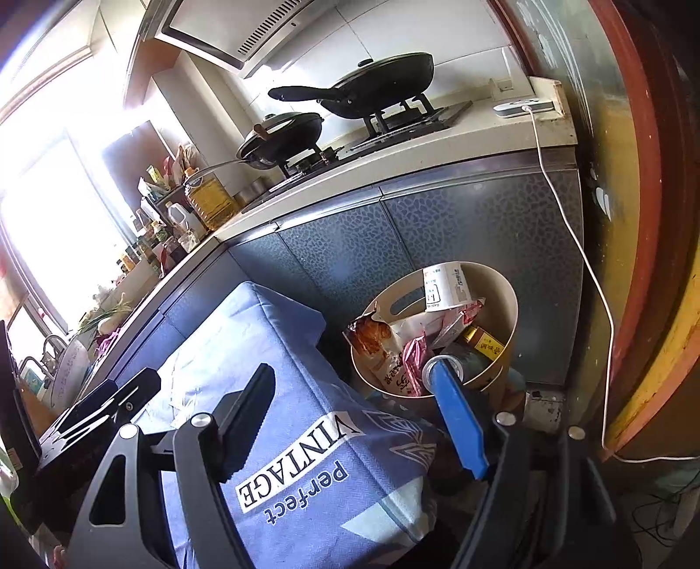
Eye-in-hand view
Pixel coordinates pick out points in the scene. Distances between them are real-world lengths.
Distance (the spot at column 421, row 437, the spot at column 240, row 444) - 9.6 in
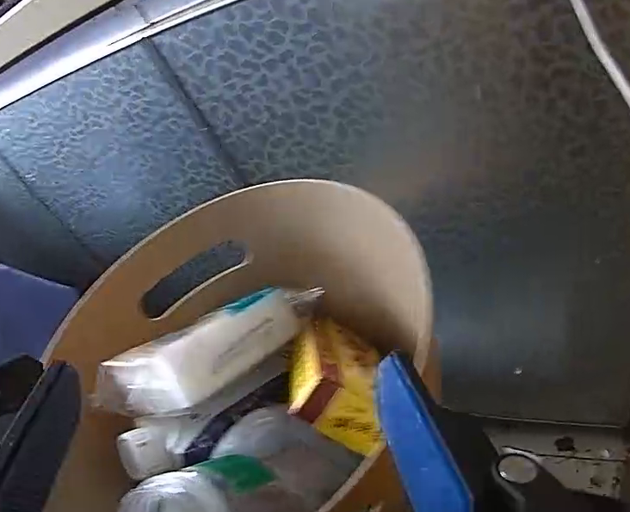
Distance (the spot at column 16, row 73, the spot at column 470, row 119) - 17.9 in
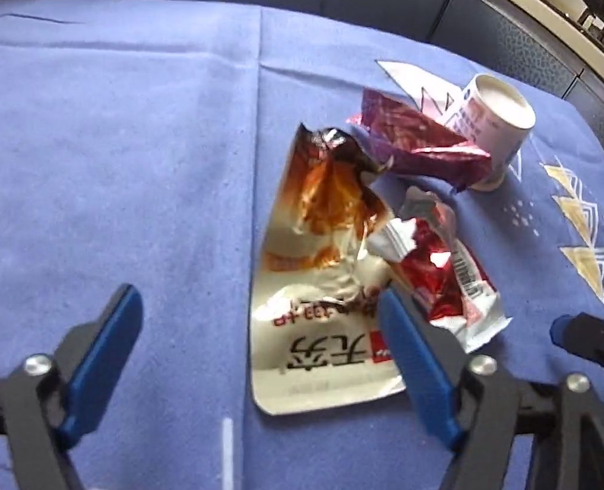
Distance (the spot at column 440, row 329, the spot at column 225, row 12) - 12.4 in
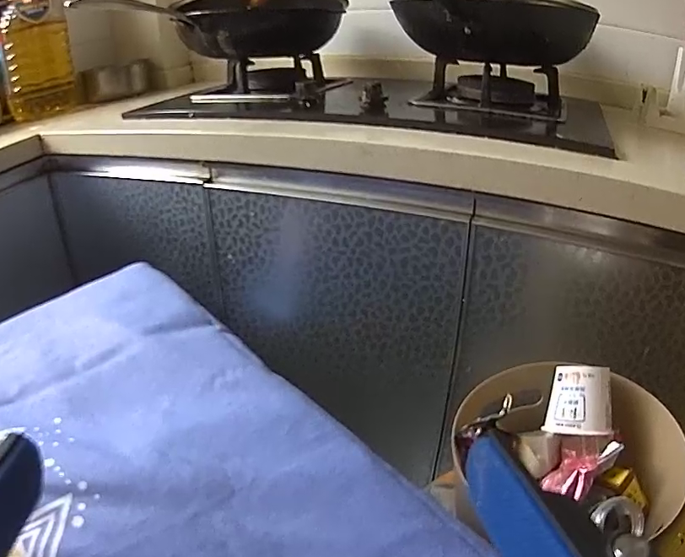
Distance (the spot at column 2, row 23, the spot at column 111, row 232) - 22.6 in
